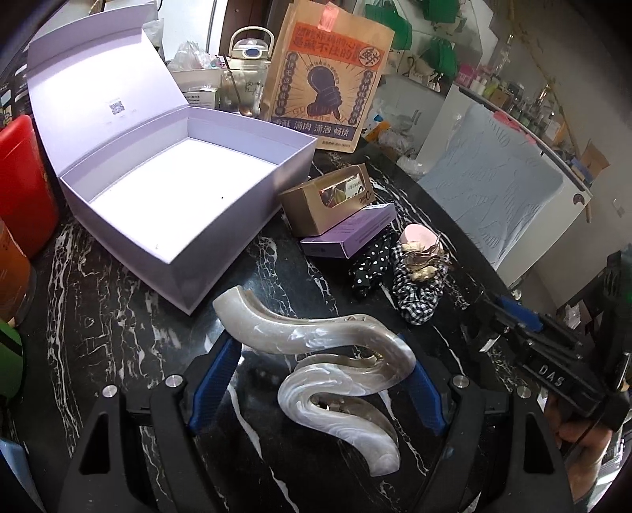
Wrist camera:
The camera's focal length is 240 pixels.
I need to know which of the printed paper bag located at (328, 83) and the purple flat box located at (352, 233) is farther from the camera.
The printed paper bag
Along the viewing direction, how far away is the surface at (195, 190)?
About 23.7 cm
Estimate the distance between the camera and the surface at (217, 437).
About 11.6 cm
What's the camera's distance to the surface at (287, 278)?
About 20.2 cm
